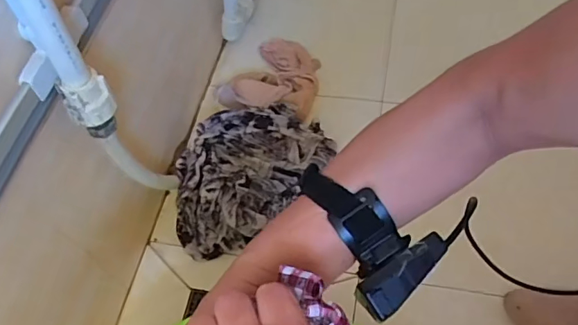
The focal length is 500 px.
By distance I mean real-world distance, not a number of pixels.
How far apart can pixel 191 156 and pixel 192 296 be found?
19.6 centimetres

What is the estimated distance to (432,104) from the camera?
1.105 feet

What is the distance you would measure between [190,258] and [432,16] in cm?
70.1

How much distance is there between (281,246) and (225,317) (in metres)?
0.073

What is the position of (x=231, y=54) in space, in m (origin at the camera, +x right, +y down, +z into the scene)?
(-0.105, -0.197, 0.922)

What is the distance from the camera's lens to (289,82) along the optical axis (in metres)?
0.818

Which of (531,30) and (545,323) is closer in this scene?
(531,30)

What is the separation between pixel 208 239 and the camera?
66.6cm

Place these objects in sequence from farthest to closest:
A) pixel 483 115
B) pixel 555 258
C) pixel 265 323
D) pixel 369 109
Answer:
pixel 369 109 > pixel 555 258 > pixel 483 115 > pixel 265 323

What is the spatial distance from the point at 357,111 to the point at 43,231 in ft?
1.640

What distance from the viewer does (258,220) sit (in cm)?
64.4

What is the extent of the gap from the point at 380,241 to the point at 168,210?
465mm

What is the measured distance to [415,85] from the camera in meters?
1.186

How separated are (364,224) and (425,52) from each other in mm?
870

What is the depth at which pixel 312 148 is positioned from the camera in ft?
2.421

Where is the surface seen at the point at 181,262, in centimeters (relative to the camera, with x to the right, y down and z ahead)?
(-15.0, 13.9, 69.7)

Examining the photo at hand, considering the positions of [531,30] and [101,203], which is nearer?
[531,30]

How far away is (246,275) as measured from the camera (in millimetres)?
334

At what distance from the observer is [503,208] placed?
0.673 m

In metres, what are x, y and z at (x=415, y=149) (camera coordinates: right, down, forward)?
(0.082, -0.008, 0.328)

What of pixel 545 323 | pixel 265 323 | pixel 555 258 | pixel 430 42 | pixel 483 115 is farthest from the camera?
pixel 430 42

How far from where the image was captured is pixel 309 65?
86.1 cm

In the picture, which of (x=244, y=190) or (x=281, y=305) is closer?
(x=281, y=305)
